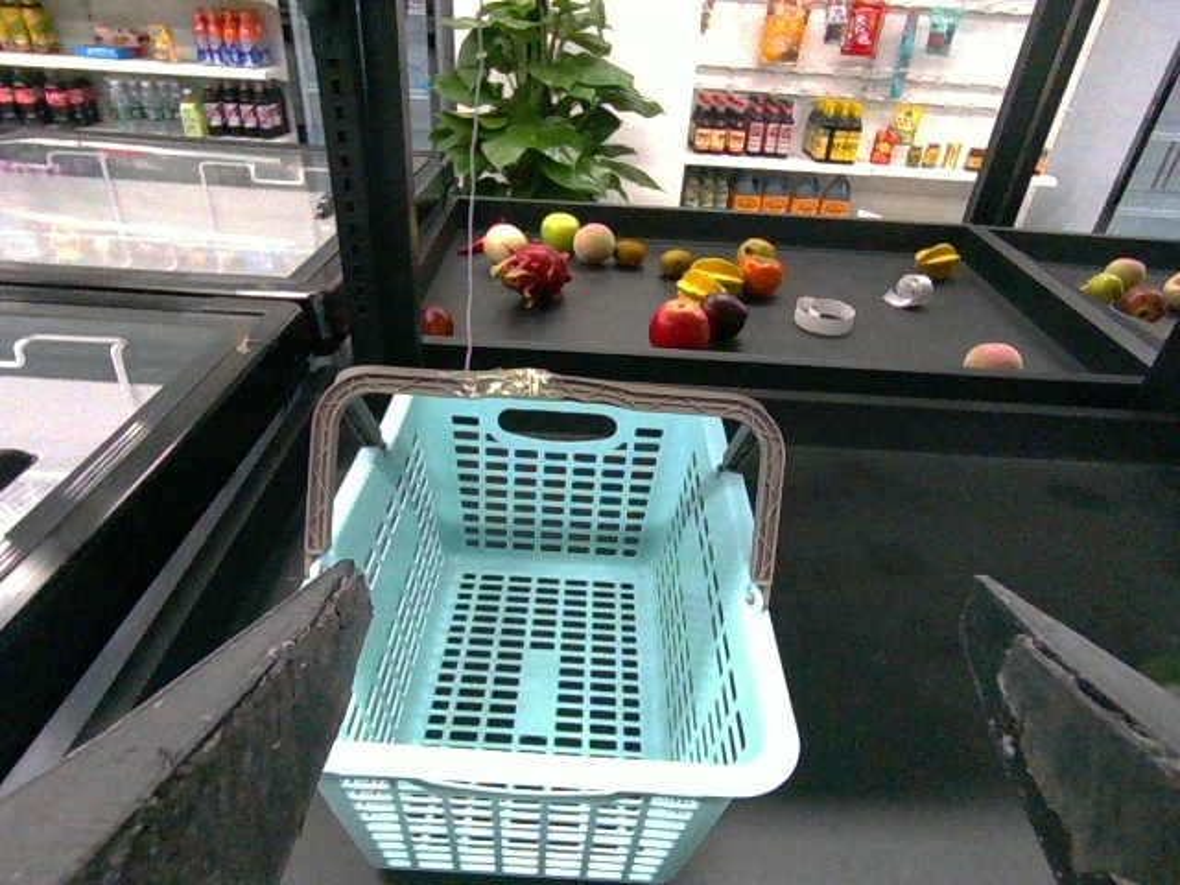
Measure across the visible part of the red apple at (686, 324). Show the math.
Actual span ≈ 9.5 cm
Opposite edges: (649, 324), (708, 324)
Apparent span = 708 − 649 = 59 px
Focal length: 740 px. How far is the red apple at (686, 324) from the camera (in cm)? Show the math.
Depth = focal length × actual span ÷ apparent span = 740 × 9.5 ÷ 59 = 119.2 cm
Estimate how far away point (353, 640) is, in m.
0.10
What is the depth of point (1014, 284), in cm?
152.3
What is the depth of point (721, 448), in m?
0.62
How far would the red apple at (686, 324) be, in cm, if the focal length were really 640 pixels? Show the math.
Depth = focal length × actual span ÷ apparent span = 640 × 9.5 ÷ 59 = 103.1 cm
